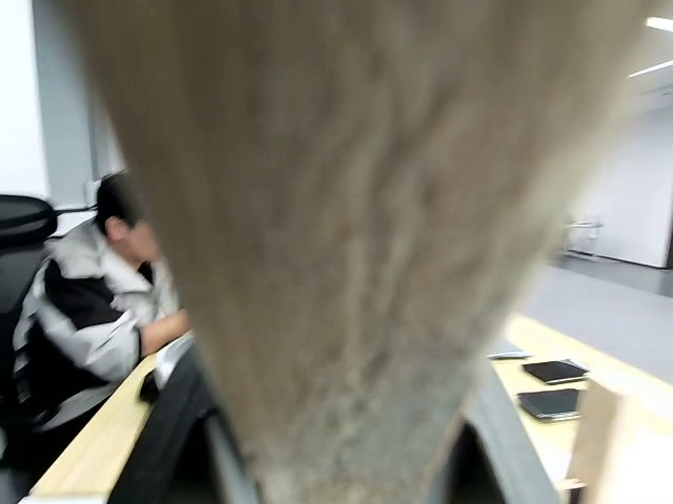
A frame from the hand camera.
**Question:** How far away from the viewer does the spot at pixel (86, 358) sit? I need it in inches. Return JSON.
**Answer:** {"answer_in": 28.8}

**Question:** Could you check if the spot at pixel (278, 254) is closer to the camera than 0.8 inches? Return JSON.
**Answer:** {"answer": false}

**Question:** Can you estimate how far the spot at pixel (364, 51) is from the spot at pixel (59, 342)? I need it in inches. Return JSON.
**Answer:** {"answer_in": 38.5}

